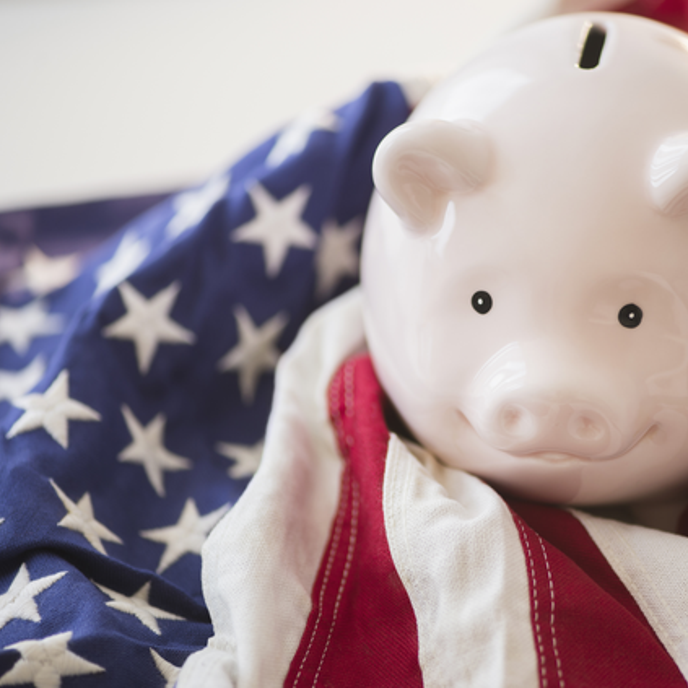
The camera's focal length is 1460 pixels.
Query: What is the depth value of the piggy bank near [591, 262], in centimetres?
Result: 37.1cm.
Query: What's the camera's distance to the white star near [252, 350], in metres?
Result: 0.490m.
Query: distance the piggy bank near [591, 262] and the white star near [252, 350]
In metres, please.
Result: 0.160m.
